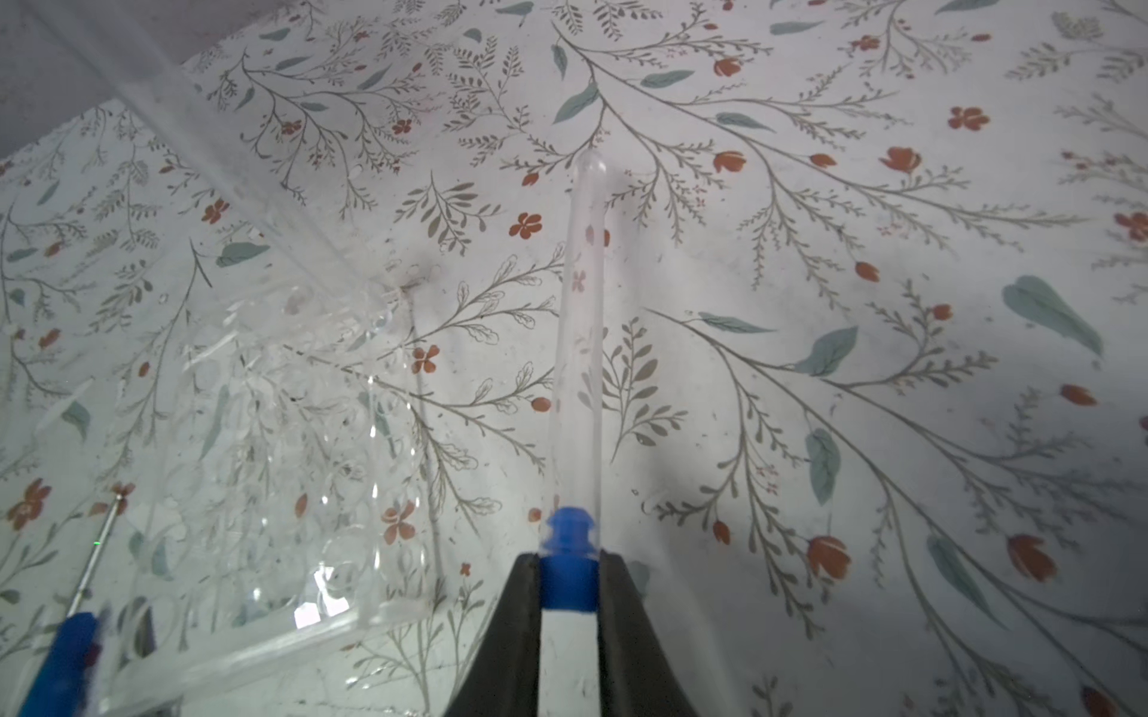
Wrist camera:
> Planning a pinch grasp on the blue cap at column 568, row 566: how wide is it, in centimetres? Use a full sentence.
To fit around the blue cap at column 568, row 566, the fingers should spread 1.2 centimeters.
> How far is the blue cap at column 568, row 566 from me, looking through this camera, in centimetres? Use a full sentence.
The camera is separated from the blue cap at column 568, row 566 by 8.8 centimeters.
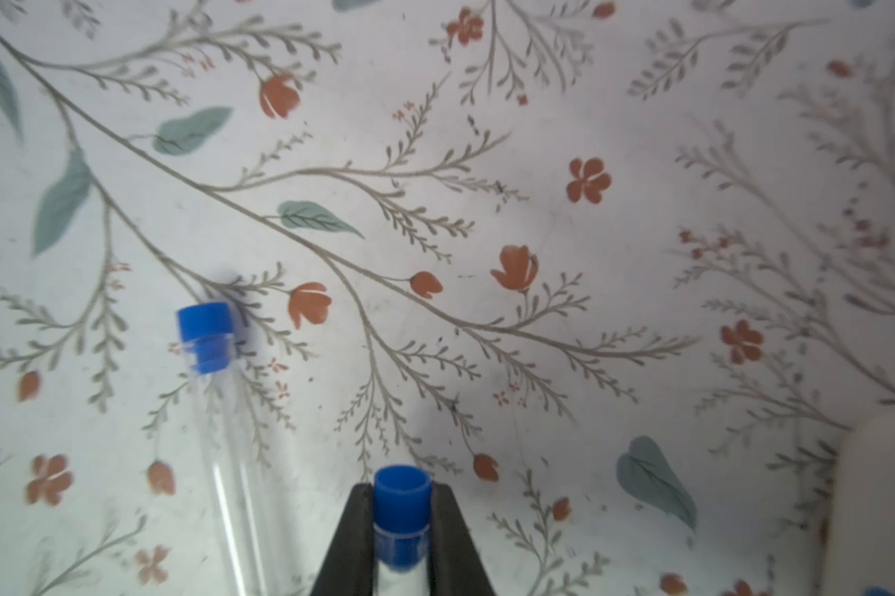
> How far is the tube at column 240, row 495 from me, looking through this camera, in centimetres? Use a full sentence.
The camera is separated from the tube at column 240, row 495 by 11.9 centimeters.
